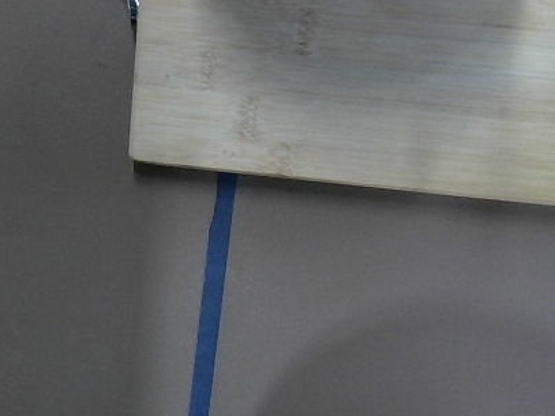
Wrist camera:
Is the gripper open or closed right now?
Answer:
Can't tell, no gripper fingers visible
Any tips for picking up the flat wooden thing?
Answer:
Grip it firmly by an edge
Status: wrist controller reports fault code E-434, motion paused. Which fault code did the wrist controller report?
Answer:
The wrist controller reported fault code E-434.
I'd like the distance from the camera to point (379, 375). Reply in plain English.
Answer:
The depth of point (379, 375) is 30.8cm.
Depth to the cutting board @ (368, 77), please. Reply in plain English.
Answer:
The estimated depth of the cutting board @ (368, 77) from the camera is 27.2cm.
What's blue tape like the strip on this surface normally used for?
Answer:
Marking or masking surfaces
